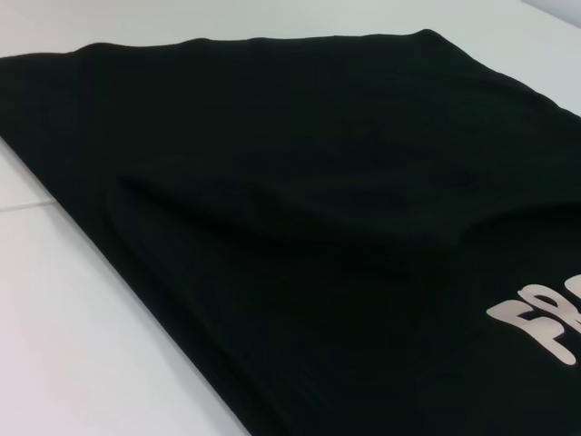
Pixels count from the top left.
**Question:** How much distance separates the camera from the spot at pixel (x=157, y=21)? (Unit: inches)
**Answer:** Approximately 21.4 inches.

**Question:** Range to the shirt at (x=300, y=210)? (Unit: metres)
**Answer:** Maybe 0.318 metres.

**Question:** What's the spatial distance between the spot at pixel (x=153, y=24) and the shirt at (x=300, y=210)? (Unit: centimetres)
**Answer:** About 31.5 centimetres, straight-line.

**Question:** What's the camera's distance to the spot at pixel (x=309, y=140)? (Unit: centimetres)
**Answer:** About 41.3 centimetres from the camera.

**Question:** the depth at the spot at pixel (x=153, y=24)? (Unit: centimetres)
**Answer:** Roughly 53.6 centimetres.

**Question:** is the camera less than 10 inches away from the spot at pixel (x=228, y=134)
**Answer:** No.

